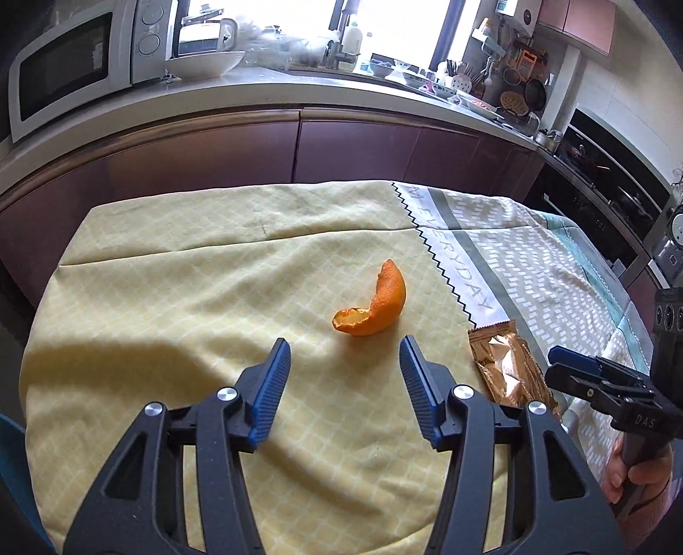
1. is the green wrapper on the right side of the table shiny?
The wrapper is shiny, but it's copper-brown, not green.
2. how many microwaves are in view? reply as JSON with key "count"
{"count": 1}
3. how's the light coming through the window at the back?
very bright, blown out
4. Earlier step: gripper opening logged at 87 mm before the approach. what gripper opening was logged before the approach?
The logged gripper opening was 87 mm.
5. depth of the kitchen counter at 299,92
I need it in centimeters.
37.0
